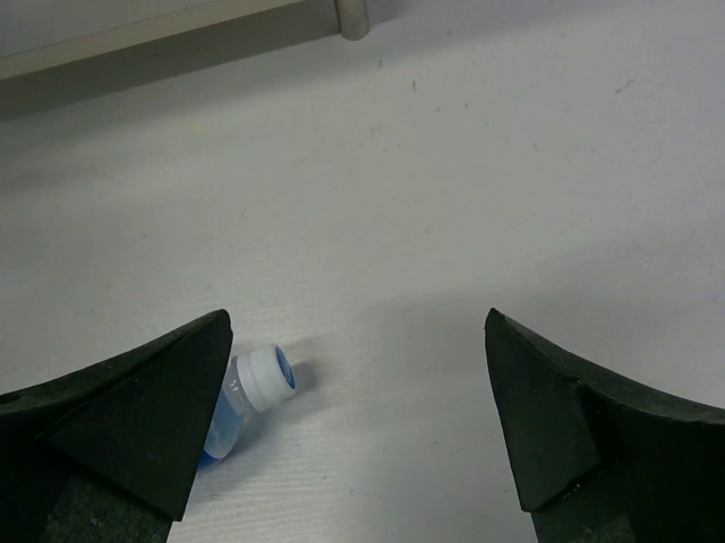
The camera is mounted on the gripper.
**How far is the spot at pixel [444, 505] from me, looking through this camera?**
About 0.229 metres.

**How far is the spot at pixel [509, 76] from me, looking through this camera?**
About 0.327 metres.

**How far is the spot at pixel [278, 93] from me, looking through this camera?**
About 0.347 metres.

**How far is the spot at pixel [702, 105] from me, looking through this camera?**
About 0.299 metres.

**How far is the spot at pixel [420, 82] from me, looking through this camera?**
About 0.335 metres.

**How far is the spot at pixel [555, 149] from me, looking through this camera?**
About 0.299 metres.

